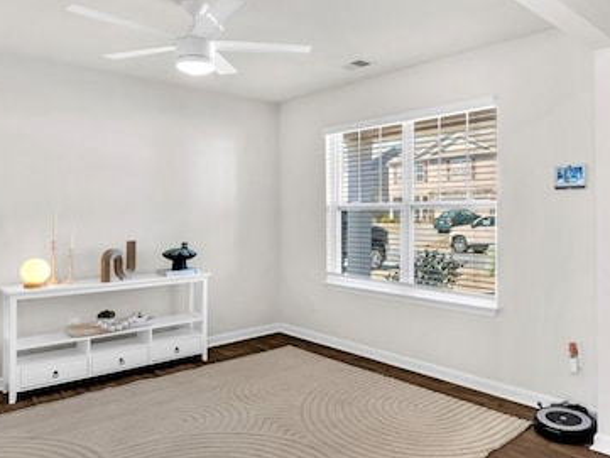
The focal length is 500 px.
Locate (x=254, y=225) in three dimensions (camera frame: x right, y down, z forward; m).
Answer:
(-0.52, -0.04, 5.47)

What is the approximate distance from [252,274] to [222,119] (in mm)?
1666

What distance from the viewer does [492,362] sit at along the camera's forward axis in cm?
356

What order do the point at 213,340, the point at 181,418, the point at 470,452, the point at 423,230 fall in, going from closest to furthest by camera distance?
the point at 470,452 → the point at 181,418 → the point at 423,230 → the point at 213,340

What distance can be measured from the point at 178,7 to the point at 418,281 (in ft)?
9.00

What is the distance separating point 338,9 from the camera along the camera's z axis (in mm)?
2920

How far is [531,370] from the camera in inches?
131

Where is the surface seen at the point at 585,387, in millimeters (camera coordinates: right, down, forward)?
(1801, 1014, 3050)

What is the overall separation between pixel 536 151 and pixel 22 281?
3.99m

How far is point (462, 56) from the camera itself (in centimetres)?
367

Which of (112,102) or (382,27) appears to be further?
(112,102)

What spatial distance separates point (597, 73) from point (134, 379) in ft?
13.1

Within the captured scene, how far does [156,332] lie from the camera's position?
186 inches

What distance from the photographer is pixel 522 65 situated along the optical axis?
3.28 metres

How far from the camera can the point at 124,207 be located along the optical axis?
4.62m

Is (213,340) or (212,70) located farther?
(213,340)

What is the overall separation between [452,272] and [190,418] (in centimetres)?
218

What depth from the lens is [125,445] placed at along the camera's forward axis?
3012 millimetres

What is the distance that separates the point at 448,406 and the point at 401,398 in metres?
0.34

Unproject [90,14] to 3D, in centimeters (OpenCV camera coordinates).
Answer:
(-100, -102, 242)

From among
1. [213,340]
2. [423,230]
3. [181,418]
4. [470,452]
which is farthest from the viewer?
[213,340]

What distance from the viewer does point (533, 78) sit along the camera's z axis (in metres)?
3.23
